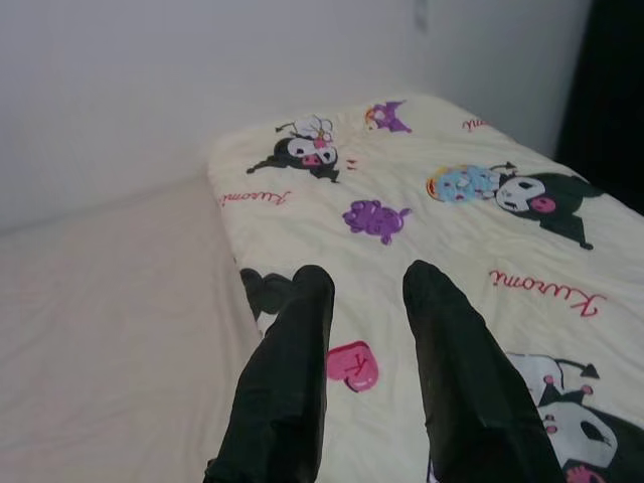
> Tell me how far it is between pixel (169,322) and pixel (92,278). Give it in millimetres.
Just about 232 mm.
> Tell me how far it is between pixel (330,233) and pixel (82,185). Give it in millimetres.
Just about 629 mm.
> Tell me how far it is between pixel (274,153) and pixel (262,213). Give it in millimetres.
Just about 214 mm.
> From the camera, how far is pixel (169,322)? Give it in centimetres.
It's 67.2 cm away.
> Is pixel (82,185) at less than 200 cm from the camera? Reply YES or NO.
YES
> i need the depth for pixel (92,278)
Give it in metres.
I'd say 0.785 m.
